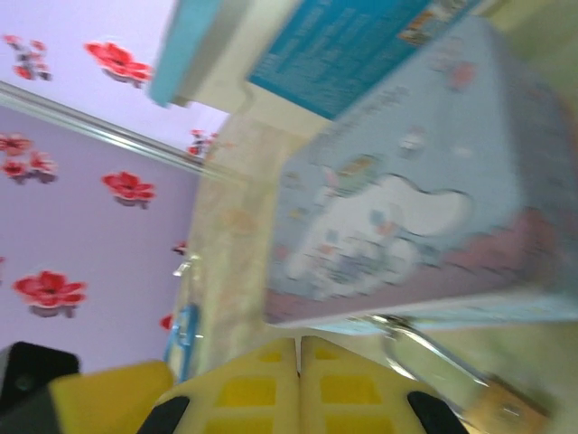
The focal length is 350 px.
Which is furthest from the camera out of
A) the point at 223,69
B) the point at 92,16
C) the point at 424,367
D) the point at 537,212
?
the point at 92,16

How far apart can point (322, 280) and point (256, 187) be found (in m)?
0.344

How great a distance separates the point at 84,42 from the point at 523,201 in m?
0.772

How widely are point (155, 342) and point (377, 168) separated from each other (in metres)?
0.706

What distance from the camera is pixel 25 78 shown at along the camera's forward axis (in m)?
0.724

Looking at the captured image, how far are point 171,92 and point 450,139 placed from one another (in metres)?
0.223

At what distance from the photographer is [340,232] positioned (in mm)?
196

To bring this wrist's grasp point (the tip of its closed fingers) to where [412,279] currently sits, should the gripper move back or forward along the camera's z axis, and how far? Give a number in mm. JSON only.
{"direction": "forward", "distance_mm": 52}

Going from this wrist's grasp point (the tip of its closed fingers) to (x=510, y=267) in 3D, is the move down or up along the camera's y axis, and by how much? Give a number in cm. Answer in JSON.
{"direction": "up", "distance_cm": 2.0}

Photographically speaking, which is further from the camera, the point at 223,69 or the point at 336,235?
the point at 223,69

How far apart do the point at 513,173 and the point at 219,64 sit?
0.228 metres

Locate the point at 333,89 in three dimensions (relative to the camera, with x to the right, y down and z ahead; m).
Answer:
(0.036, -0.110, 0.301)

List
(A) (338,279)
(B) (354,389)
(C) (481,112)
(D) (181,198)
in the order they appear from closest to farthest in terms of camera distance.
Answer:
(B) (354,389), (C) (481,112), (A) (338,279), (D) (181,198)

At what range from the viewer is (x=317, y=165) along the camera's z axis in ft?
0.783

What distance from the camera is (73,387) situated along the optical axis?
0.124m

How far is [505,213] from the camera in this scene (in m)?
0.120

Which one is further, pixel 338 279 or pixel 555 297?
pixel 338 279

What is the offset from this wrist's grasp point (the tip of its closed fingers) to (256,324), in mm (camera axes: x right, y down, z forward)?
(-41, 84, 307)

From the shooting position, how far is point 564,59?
0.193 metres

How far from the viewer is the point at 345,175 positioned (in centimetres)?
20.7

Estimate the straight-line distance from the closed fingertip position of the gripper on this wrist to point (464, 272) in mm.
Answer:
72

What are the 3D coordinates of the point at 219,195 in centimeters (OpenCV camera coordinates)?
(-13.8, -4.2, 67.1)

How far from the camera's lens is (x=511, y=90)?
0.451 ft

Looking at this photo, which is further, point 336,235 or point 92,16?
point 92,16

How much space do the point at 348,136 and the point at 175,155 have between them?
771 millimetres

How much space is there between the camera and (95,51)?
2.171 ft

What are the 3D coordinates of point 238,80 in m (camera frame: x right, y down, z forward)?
(-0.043, -0.113, 0.288)
